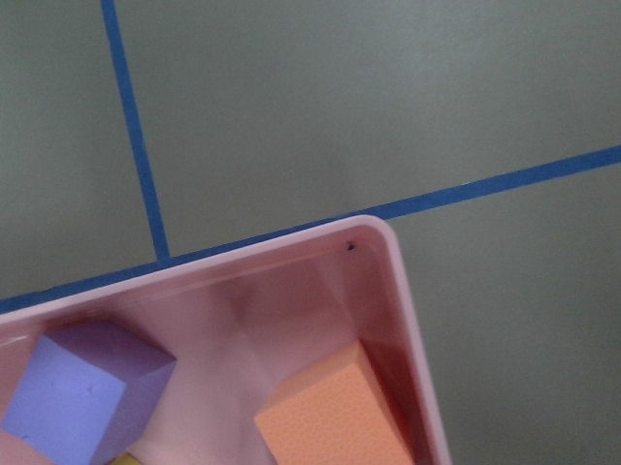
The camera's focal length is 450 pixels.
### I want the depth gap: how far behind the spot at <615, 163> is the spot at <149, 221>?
4.5 centimeters

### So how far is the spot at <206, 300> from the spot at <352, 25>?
20.5 centimeters

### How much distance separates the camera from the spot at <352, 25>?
29.0 centimeters

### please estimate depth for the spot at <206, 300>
30.0 centimeters

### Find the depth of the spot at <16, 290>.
32.6 centimeters

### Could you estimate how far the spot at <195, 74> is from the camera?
30.6 centimeters

